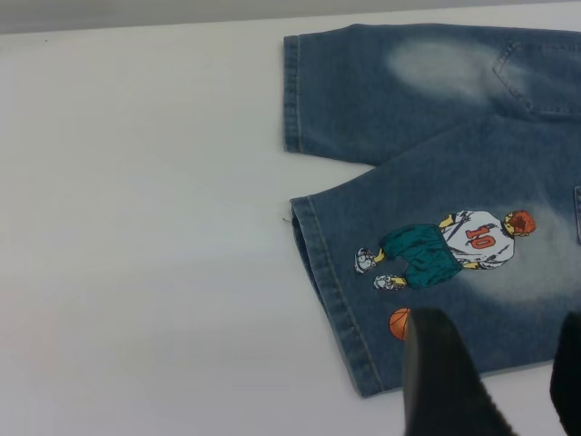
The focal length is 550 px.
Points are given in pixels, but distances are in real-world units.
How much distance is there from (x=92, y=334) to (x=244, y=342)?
122mm

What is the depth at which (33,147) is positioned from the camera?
56.2 centimetres

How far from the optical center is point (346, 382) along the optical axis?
0.432 m

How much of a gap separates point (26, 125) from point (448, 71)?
1.497 feet

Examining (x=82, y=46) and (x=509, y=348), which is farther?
(x=82, y=46)

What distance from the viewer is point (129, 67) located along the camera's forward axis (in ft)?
2.086

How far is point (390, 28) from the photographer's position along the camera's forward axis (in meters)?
0.664

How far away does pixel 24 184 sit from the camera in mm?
535

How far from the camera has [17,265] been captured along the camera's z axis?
0.484m

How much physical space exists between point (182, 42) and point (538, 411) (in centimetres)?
53.7

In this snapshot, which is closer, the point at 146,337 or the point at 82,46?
the point at 146,337

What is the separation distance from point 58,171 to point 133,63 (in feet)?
0.558

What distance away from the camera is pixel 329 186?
0.545 metres

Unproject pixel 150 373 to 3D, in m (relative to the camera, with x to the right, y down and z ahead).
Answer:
(-0.113, 0.116, 0.432)

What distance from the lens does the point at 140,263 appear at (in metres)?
0.489

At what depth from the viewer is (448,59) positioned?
25.12 inches

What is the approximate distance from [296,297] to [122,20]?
0.439 m

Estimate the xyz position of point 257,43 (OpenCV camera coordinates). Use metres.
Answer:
(-0.046, -0.217, 0.668)

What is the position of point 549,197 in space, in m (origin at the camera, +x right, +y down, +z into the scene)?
(0.235, -0.025, 0.519)

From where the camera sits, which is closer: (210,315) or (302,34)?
(210,315)

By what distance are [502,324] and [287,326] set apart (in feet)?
0.571
